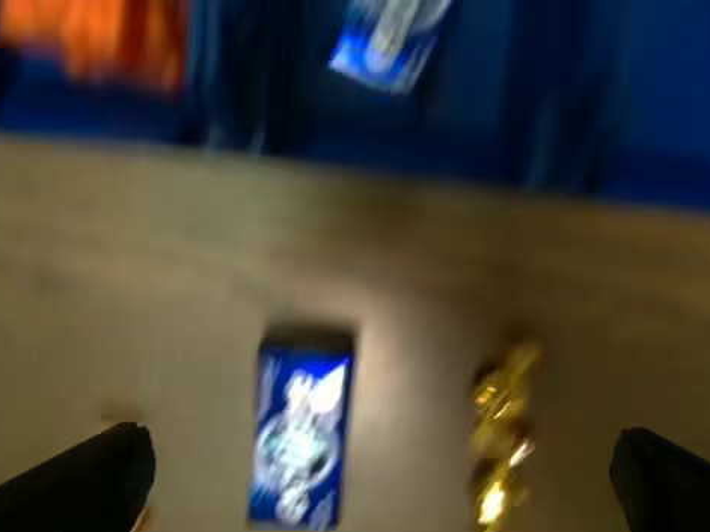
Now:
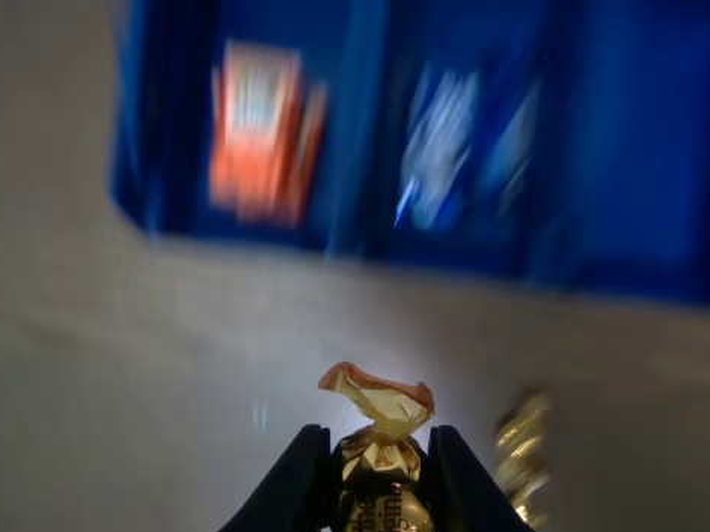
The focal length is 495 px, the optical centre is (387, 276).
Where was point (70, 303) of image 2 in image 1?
out of view
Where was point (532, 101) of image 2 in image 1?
out of view
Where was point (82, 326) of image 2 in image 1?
out of view
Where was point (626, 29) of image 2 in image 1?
out of view
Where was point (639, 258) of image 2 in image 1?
[685, 147]
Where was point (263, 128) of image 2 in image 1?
out of view
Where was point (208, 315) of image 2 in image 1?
[52, 235]
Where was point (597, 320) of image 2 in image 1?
[616, 236]
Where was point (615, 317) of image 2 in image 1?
[641, 232]
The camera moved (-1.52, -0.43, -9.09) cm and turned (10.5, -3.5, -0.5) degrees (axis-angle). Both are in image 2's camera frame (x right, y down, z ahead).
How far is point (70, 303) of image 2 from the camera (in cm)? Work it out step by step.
In image 1: out of view, so can't triangulate
Depth: about 29.6 cm
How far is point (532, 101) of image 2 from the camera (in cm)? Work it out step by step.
In image 1: out of view, so can't triangulate
Depth: about 28.4 cm
